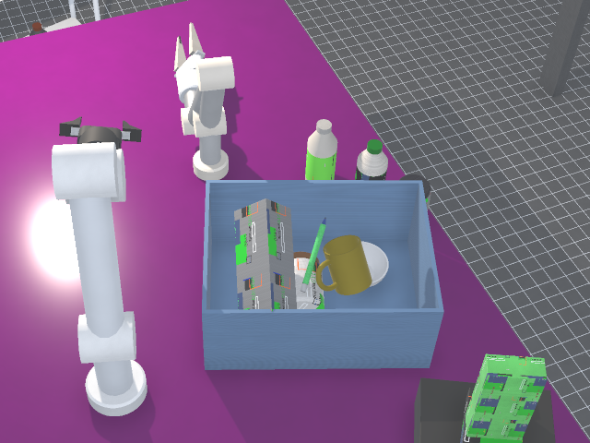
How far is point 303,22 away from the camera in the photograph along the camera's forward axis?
3.472m

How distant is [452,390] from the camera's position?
164.0 cm

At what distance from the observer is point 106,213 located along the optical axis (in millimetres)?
1424

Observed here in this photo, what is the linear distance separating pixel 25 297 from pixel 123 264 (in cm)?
19.2

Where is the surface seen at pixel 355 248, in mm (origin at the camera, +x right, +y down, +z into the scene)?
(107, 48, 1750)

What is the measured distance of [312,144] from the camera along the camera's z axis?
6.439 ft

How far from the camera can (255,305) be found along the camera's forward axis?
5.417 ft

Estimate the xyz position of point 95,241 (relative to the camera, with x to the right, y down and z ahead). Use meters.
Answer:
(-0.290, 0.029, 1.436)

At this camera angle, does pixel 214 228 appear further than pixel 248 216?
Yes

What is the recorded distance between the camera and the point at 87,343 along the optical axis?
5.066ft

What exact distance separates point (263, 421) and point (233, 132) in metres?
0.709

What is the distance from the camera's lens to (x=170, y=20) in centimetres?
239.0

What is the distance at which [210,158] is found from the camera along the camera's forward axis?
2011 mm

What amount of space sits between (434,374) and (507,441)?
241 millimetres

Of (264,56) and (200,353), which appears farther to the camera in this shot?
(264,56)

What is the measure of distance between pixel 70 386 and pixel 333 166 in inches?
26.71

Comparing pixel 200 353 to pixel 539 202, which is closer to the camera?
pixel 200 353
